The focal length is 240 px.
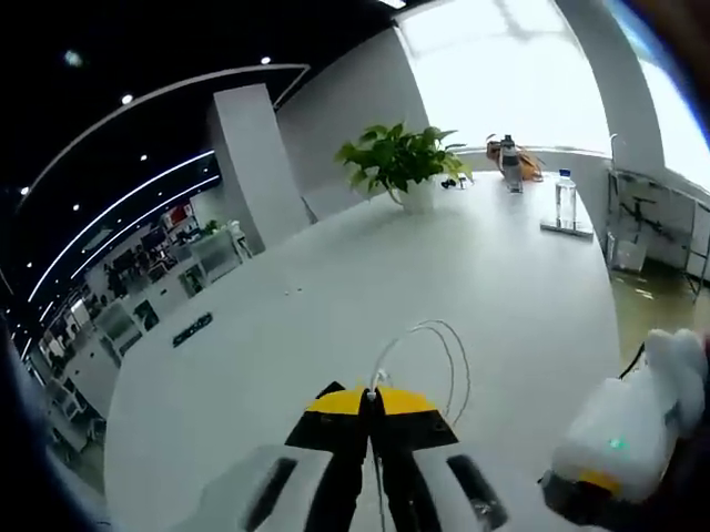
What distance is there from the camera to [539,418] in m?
0.147

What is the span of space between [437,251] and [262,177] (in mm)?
2491

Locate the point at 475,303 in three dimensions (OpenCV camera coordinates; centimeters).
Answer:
(16.3, 3.3, 32.1)

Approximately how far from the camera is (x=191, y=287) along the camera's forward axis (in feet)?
5.960

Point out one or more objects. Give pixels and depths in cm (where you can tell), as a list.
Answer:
- clear water bottle [566,200]
- white desktop [333,299]: 44.5 cm
- potted plant [402,161]: 68.1 cm
- wired earphones [452,360]: 25.0 cm

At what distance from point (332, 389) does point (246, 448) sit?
0.451ft

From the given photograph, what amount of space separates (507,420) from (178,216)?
5946mm

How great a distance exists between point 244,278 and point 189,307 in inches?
10.08

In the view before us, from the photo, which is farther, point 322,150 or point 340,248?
point 322,150

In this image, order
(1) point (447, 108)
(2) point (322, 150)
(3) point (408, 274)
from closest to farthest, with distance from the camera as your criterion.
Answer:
1. (3) point (408, 274)
2. (1) point (447, 108)
3. (2) point (322, 150)

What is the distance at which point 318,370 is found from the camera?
29.6cm

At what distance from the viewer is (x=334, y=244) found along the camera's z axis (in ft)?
2.423

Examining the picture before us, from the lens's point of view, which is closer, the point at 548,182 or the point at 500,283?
the point at 500,283

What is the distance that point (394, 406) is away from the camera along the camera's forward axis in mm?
87

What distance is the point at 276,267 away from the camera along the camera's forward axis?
71.5 cm

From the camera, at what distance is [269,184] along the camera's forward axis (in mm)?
2372

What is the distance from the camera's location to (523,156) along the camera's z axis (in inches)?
37.69

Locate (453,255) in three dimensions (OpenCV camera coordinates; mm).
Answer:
(182, -52, 463)
